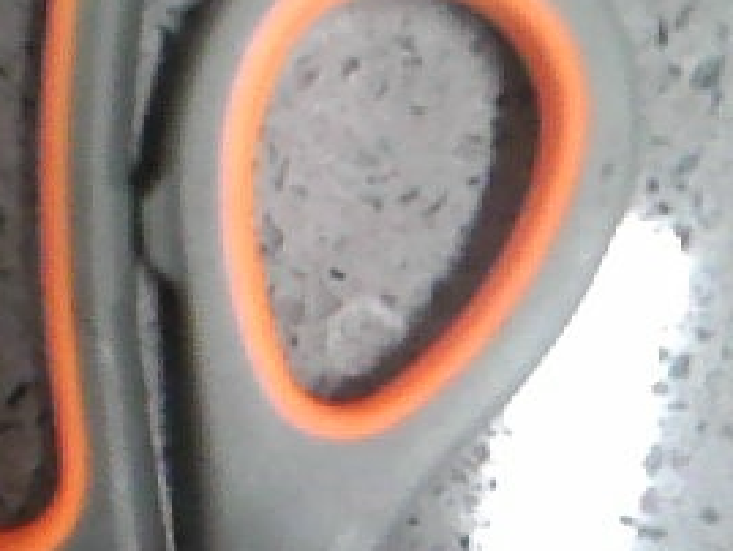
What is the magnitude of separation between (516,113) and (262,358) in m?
0.034

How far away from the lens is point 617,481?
130 millimetres

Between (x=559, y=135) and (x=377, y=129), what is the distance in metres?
0.018

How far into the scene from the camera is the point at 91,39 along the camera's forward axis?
11.4cm

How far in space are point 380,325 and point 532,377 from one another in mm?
15

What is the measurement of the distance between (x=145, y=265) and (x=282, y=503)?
0.080 ft

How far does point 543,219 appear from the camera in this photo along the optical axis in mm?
120

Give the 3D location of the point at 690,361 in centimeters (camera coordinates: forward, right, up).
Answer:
(13.1, 3.0, -0.8)

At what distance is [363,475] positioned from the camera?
119 mm

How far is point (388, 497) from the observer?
12.0 centimetres

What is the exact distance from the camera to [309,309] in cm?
12.8

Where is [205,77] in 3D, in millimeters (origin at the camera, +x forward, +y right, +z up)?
(116, -14, 17)

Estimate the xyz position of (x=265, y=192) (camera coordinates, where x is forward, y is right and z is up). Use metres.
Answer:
(0.128, -0.010, 0.008)

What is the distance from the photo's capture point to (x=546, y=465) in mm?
130

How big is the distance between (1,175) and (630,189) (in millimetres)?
57

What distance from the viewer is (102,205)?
114 mm

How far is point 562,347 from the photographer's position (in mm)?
130

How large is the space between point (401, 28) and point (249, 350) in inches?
1.39
